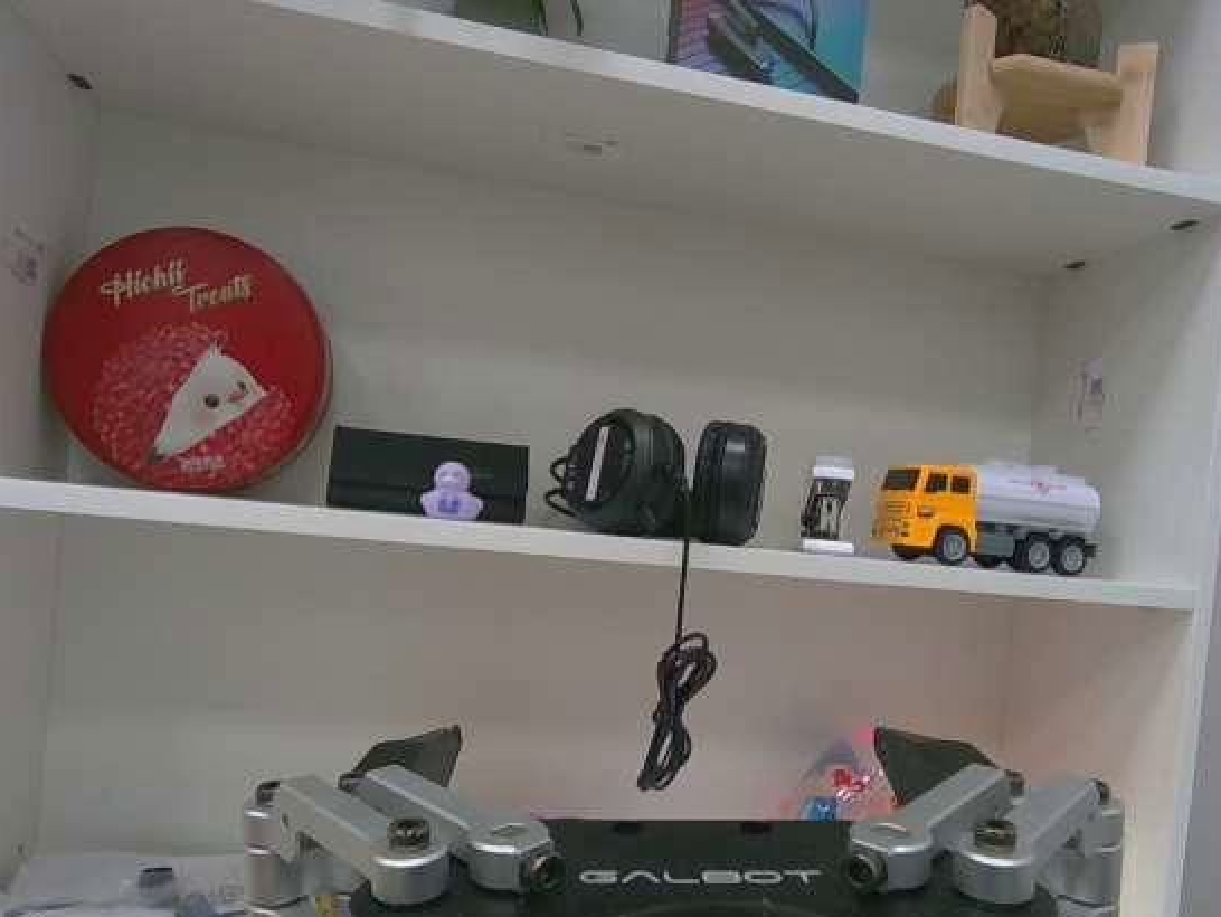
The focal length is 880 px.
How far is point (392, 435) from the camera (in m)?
0.73
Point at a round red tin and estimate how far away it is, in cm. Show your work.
Pixel: (186, 358)
Edge pixels: (86, 260), (287, 460)
Size in the image = √((287 - 86)² + (460 - 260)²) = 284 px
Real size ≈ 22.2 cm
Distance = focal length · real size / size in the image = 880 · 22.2 / 284 = 68.8 cm
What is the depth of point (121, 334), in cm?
70.1
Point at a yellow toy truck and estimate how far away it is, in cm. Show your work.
Pixel: (982, 515)
Edge pixels: (874, 503), (1099, 525)
Size in the image = √((1099 - 874)² + (525 - 503)²) = 226 px
Real size ≈ 20.8 cm
Distance = focal length · real size / size in the image = 880 · 20.8 / 226 = 81.0 cm
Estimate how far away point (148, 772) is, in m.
0.79
